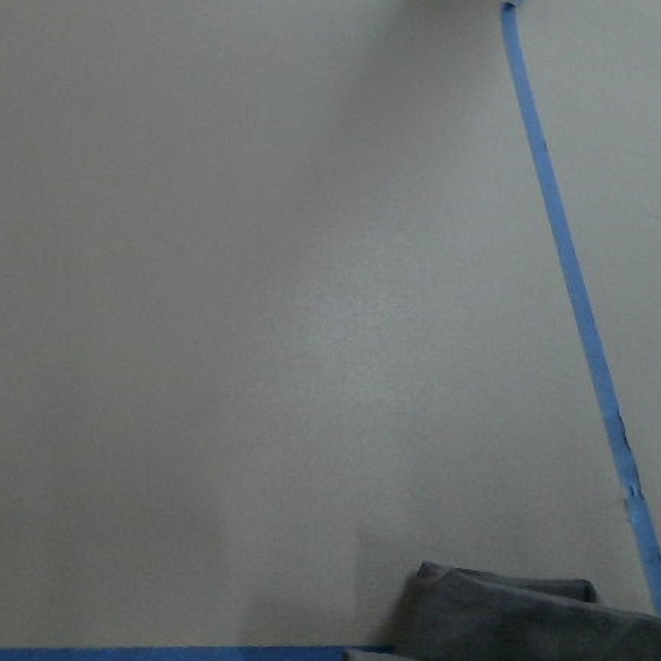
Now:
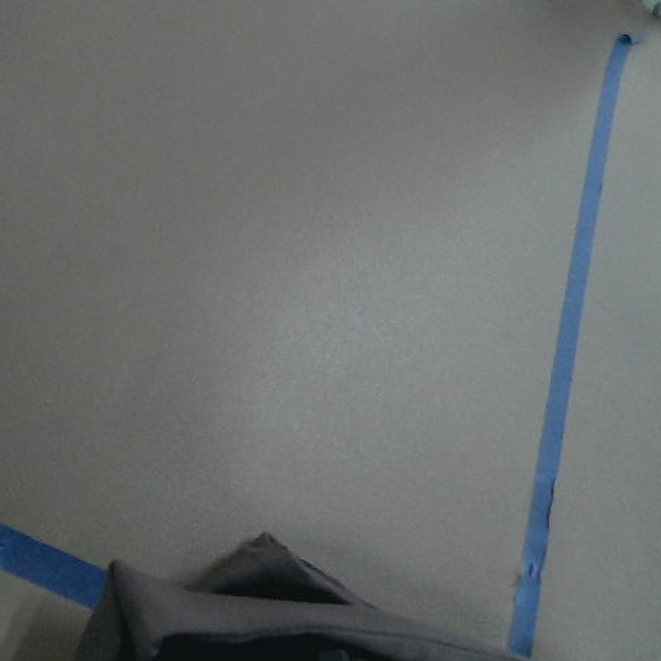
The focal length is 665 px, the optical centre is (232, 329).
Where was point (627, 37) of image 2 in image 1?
[509, 5]
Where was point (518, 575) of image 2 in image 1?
[624, 500]
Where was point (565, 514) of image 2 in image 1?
[638, 432]
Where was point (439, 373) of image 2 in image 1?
[489, 367]
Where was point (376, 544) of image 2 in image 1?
[505, 528]
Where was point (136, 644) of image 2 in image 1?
out of view
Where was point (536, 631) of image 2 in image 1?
[658, 538]
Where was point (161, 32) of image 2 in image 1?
[154, 201]
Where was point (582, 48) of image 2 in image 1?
[477, 31]
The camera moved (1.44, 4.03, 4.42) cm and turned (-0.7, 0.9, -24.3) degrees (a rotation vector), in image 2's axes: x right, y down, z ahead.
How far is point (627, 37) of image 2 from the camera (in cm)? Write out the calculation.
Match in image 1: (509, 5)
Lens distortion: small
Corrected for the turn = (509, 5) rotated by (0.7, -0.9, 24.3) degrees = (608, 138)
Parallax in y = 138 - 37 = 101 px
Pixels from centre = 138 - 329 = -191 px
Depth = (focal length * move down - pixels from centre * move ahead) / parallax = (665 * 4.03 - (-191) * 4.42) / 101 = (2679.95 - (-844.22)) / 101 = 3524.17 / 101 = 34.9 cm
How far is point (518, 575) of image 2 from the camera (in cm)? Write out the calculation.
Match in image 1: (624, 500)
Lens distortion: small
Corrected for the turn = (624, 500) rotated by (0.7, -0.9, 24.3) degrees = (507, 632)
Parallax in y = 632 - 575 = 57 px
Pixels from centre = 632 - 329 = 303 px
Depth = (focal length * move down - pixels from centre * move ahead) / parallax = (665 * 4.03 - 303 * 4.42) / 57 = (2679.95 - 1339.26) / 57 = 1340.69 / 57 = 23.5 cm
